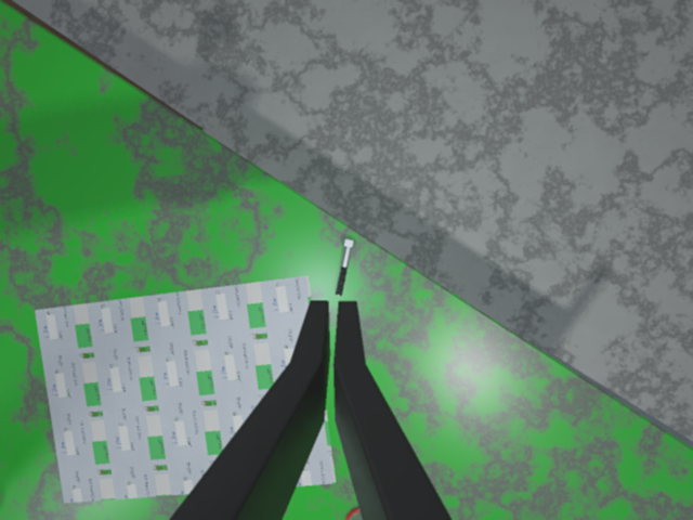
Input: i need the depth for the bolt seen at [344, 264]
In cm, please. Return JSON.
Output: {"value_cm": 35.5}
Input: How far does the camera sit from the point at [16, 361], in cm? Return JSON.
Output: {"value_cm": 40.0}
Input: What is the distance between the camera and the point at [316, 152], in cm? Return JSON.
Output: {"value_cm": 118.5}
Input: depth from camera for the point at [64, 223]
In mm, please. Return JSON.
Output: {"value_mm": 390}
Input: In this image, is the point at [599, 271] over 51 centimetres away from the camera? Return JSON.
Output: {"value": true}
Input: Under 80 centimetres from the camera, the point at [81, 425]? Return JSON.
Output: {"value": true}
